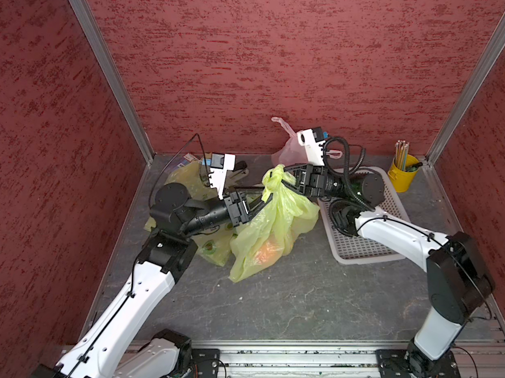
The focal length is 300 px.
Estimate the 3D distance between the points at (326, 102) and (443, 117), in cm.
46.5
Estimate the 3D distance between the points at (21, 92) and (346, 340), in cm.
98.4
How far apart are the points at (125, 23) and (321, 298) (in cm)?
98.7
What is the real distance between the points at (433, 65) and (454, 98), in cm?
17.6
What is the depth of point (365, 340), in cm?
80.8
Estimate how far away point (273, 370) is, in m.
0.752
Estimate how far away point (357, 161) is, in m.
0.586
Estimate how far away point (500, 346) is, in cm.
82.6
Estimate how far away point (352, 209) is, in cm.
63.2
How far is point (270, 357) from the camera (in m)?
0.778
